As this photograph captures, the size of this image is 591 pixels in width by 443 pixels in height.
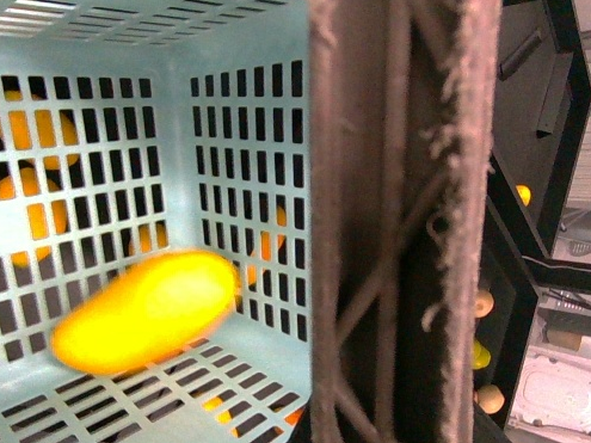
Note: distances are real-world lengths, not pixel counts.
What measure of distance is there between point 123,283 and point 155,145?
0.315ft

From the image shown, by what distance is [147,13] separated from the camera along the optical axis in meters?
0.238

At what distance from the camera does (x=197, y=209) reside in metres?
0.357

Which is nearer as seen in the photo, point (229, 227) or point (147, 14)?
point (147, 14)

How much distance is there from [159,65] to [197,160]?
8.1 cm

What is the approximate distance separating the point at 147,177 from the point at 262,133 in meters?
0.092

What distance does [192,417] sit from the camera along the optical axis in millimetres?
283

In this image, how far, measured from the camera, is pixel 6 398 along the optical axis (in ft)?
0.960

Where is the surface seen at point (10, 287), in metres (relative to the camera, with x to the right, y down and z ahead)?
(-0.168, 0.039, 0.291)

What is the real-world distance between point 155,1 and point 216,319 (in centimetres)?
20.0

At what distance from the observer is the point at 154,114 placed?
32.9 cm

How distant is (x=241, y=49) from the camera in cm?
28.4

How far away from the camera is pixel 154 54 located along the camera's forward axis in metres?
0.313

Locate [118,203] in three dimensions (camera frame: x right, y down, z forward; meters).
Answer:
(-0.118, -0.013, 0.328)

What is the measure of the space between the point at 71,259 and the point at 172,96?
4.98 inches

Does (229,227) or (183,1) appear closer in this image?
(183,1)

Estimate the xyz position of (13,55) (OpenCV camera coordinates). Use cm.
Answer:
(-15.0, -8.9, 26.6)

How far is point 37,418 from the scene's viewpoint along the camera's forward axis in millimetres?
284

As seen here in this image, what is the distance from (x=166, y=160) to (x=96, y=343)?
0.129 metres

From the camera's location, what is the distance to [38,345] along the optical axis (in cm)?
31.0
